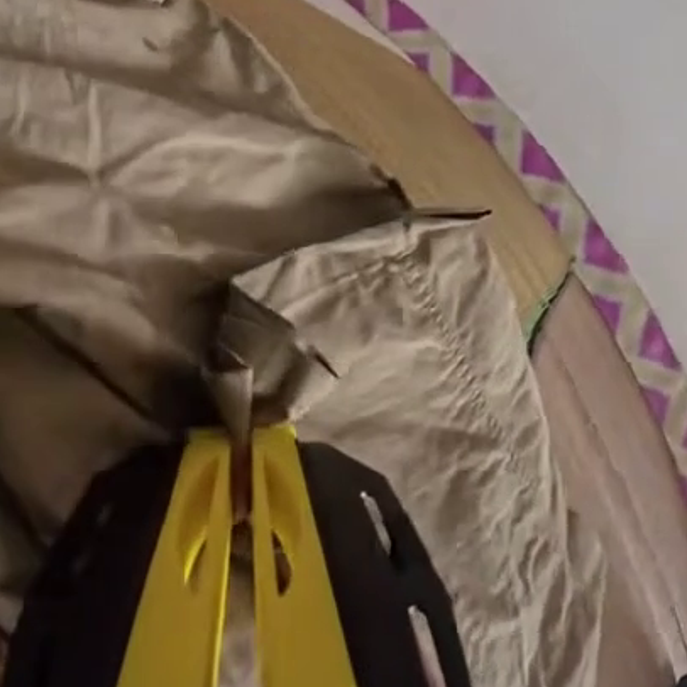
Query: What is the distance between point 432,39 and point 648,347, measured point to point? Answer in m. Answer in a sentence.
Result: I'd say 1.85m.
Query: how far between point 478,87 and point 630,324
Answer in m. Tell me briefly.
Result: 1.36m or so.
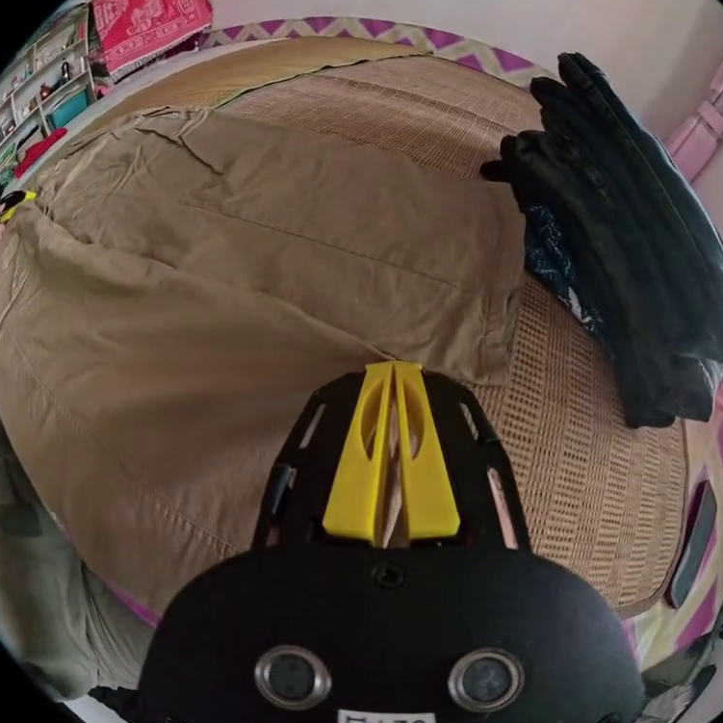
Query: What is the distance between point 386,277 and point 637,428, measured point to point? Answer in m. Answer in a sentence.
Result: I'd say 0.43m.
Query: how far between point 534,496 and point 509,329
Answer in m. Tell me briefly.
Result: 0.19m or so.
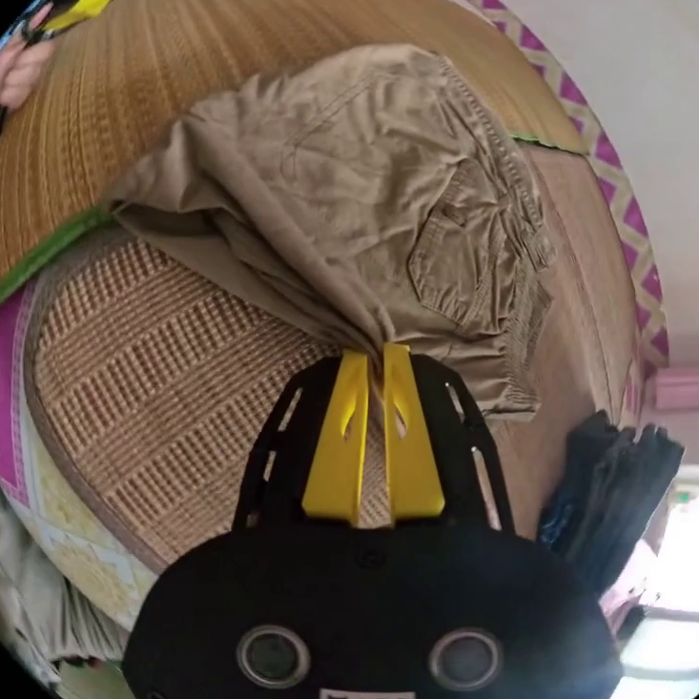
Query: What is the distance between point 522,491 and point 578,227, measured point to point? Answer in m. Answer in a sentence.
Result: I'd say 1.01m.
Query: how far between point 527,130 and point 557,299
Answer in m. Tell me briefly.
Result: 0.68m or so.
